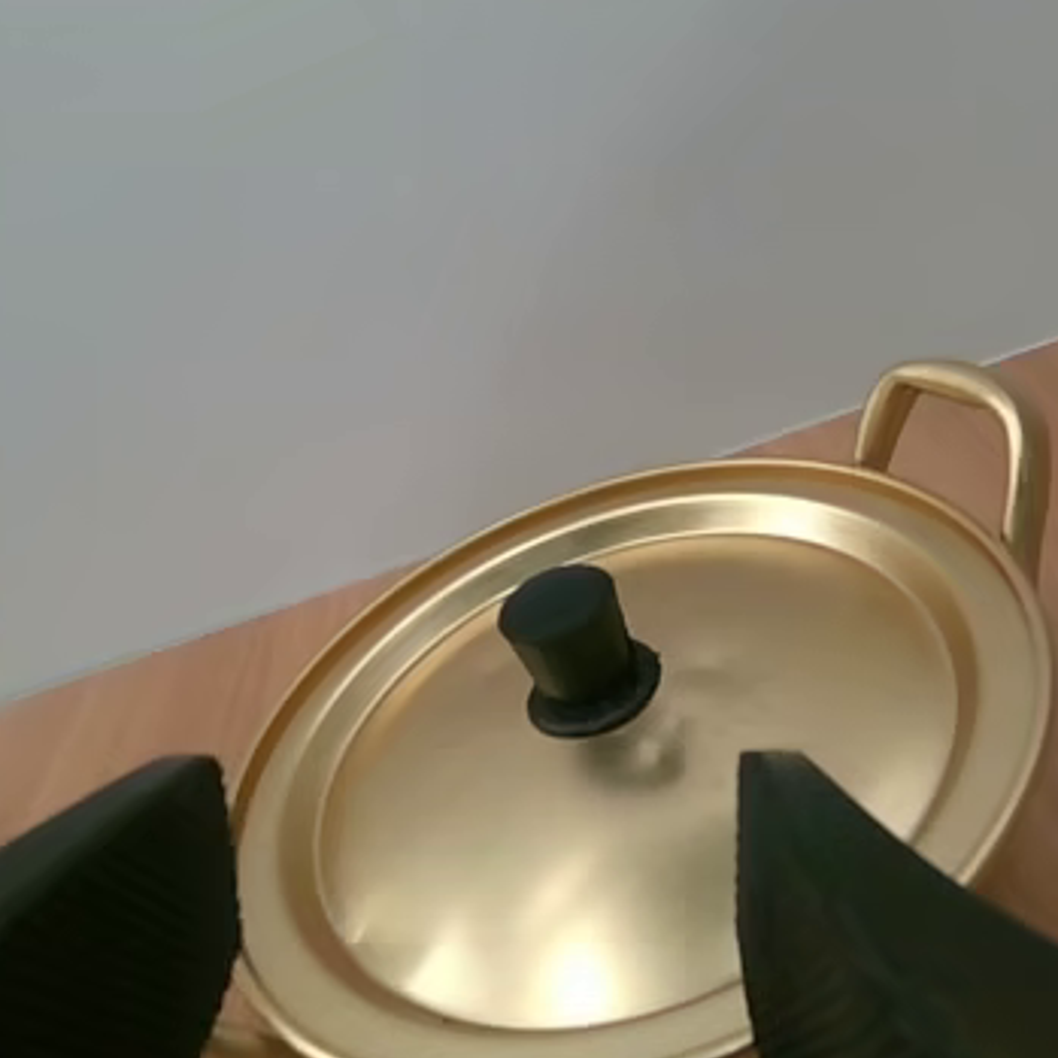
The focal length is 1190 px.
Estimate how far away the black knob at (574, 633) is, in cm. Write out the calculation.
True span ≈ 3.2 cm
Opposite edges: (552, 568), (608, 728)
Span in the image = √((608 − 552)² + (728 − 568)²) = 170 px
Distance = focal length × true span ÷ span in the image = 1190 × 3.2 ÷ 170 = 22.4 cm
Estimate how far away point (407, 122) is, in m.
0.367
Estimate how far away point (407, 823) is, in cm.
23.1
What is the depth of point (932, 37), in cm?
37.7
